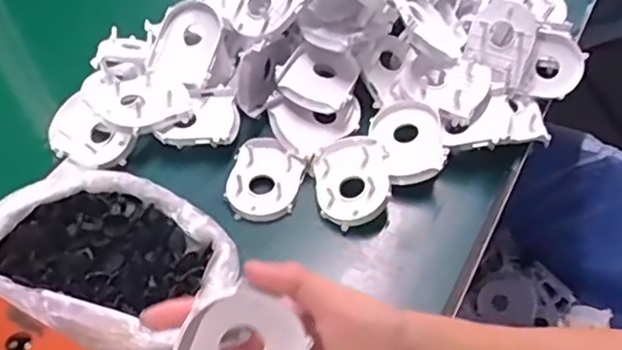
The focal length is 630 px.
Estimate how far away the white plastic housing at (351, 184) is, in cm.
56.5
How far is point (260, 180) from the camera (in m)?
0.57
